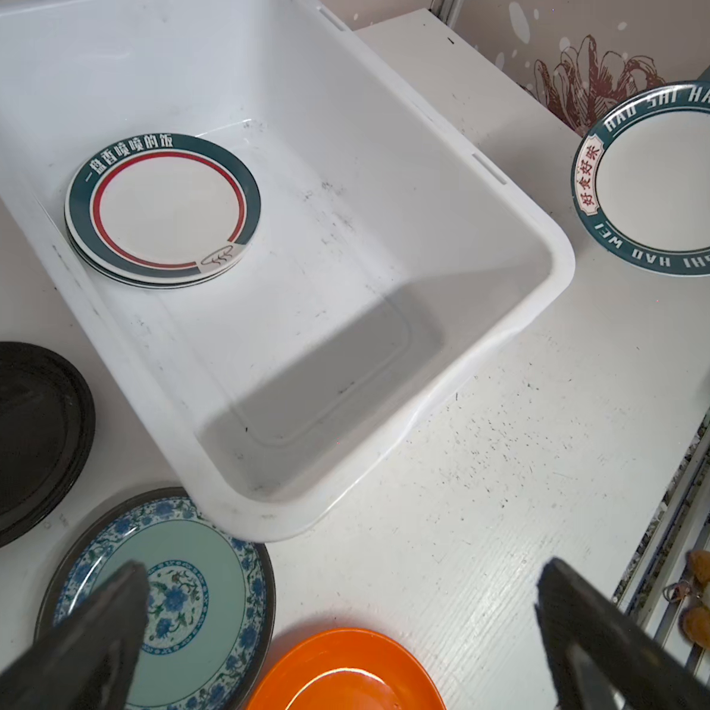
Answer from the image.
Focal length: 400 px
Q1. From the gripper's fingertips, which is farther away: the plastic bin located at <282, 368> or the teal floral plate located at <208, 571>?
A1. plastic bin

Q2. Would a person carrying the orange plate located at <350, 671> over to the teal floral plate located at <208, 571> have to move it toward the right or the left side of the photo?
A2. left

Q3. Looking from the orange plate located at <350, 671> in the image, is the plastic bin located at <282, 368> up or down?
A3. up

